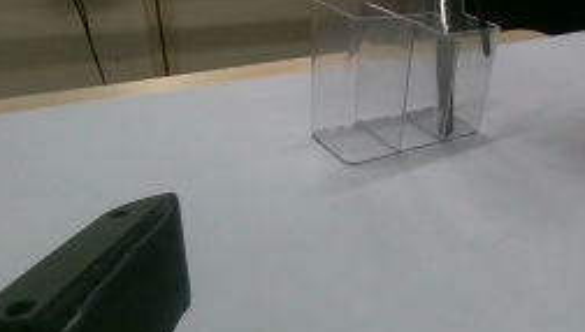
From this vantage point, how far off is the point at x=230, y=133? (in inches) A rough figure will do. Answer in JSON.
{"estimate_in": 15}

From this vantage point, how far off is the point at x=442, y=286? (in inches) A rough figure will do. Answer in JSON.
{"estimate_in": 9}

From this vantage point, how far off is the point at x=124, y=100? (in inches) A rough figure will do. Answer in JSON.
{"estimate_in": 17}

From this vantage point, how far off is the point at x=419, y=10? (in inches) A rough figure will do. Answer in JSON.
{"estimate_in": 15}

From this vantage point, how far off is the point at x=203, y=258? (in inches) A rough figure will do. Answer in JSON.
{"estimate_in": 10}

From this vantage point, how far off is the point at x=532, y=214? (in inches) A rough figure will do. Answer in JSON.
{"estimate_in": 11}

